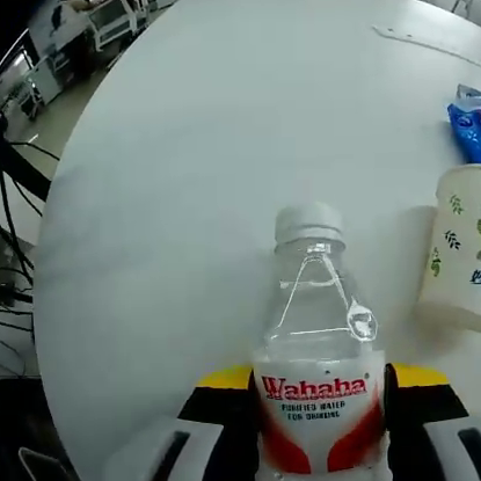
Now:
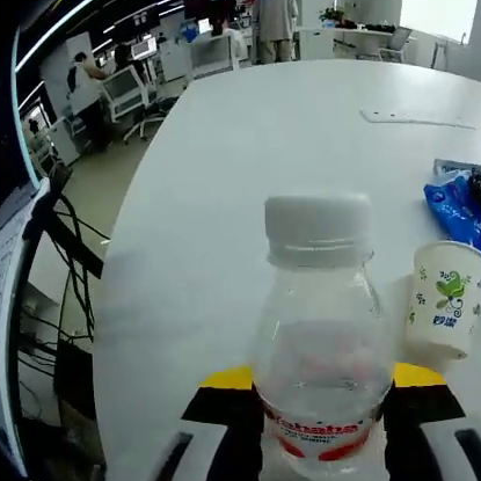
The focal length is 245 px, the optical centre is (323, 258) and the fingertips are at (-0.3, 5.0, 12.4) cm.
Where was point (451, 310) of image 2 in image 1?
out of view
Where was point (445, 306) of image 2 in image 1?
out of view
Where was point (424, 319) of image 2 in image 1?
[456, 272]
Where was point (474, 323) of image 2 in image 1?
out of view
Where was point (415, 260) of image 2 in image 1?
[440, 187]
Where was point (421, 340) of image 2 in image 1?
[446, 303]
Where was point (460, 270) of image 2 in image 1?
out of view
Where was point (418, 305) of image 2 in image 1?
[449, 249]
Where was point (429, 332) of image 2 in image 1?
[460, 292]
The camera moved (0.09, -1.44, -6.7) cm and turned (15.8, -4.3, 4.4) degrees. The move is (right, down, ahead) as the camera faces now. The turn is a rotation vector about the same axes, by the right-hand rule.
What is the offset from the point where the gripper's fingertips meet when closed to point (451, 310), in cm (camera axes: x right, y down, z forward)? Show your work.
Match in image 1: out of view, so can't triangulate
Depth ≈ 15.4 cm
Right of the camera ≈ 9.1 cm
Down from the camera ≈ 3.6 cm
Offset = (right, down, depth) − fingertips = (9.1, 3.6, 15.4) − (-0.3, 5.0, 12.4) = (9.4, -1.4, 3.0) cm
Between the fingers? no
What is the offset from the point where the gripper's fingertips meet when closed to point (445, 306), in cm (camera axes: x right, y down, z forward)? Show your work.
Match in image 1: out of view, so can't triangulate
Depth ≈ 15.6 cm
Right of the camera ≈ 8.7 cm
Down from the camera ≈ 3.4 cm
Offset = (right, down, depth) − fingertips = (8.7, 3.4, 15.6) − (-0.3, 5.0, 12.4) = (9.0, -1.6, 3.2) cm
Between the fingers? no
